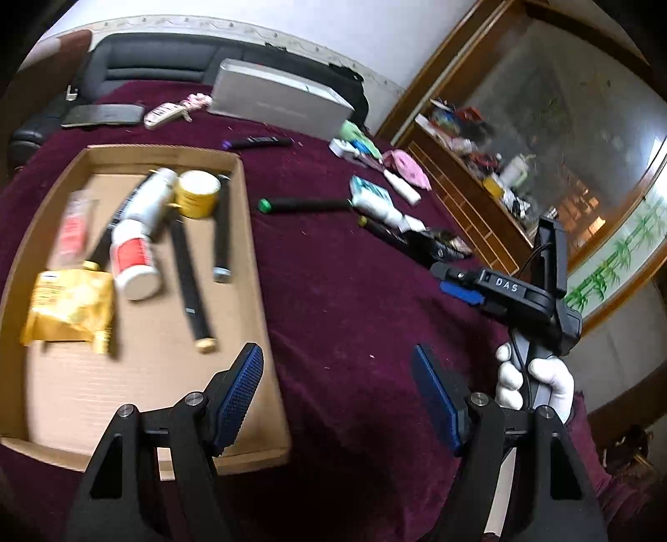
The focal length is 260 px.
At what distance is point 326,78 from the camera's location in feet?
3.837

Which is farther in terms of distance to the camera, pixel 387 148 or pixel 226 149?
pixel 387 148

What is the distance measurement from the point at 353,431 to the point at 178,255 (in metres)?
0.196

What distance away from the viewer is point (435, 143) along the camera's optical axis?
1.152 m

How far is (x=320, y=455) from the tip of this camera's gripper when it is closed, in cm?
9.5

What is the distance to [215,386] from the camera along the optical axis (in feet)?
0.262

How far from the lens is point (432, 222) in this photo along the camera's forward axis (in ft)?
1.688

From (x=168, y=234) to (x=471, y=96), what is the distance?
179.0cm

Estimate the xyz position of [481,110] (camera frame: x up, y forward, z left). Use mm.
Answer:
(1034, 1094, -884)

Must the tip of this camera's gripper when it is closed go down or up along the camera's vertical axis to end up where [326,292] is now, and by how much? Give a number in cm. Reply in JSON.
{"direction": "up", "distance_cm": 2.4}

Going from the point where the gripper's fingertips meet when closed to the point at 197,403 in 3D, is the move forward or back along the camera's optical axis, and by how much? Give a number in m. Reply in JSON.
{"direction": "back", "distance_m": 0.062}

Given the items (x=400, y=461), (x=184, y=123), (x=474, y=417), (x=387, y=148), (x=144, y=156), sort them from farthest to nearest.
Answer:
(x=387, y=148)
(x=184, y=123)
(x=144, y=156)
(x=400, y=461)
(x=474, y=417)

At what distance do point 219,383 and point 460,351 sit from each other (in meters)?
0.314

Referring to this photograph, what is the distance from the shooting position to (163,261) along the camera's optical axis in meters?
0.176

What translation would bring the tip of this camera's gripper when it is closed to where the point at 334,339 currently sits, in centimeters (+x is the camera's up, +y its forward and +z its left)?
(-1.7, 9.4, -0.1)

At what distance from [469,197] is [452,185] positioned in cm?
11.8

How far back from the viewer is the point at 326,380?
196mm

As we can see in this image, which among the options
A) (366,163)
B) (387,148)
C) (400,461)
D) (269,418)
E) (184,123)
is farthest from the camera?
(387,148)

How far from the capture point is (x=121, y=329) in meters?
0.130

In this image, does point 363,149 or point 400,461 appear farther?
point 363,149

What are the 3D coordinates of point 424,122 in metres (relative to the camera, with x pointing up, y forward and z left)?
(0.926, 1.211, -0.520)

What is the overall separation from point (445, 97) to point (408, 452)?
1.694m

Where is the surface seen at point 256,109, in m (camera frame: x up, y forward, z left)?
(0.327, 0.390, 0.149)

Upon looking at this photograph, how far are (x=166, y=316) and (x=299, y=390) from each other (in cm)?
11.3

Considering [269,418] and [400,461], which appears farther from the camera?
[400,461]

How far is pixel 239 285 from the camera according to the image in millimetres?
194

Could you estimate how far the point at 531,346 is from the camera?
0.173 metres
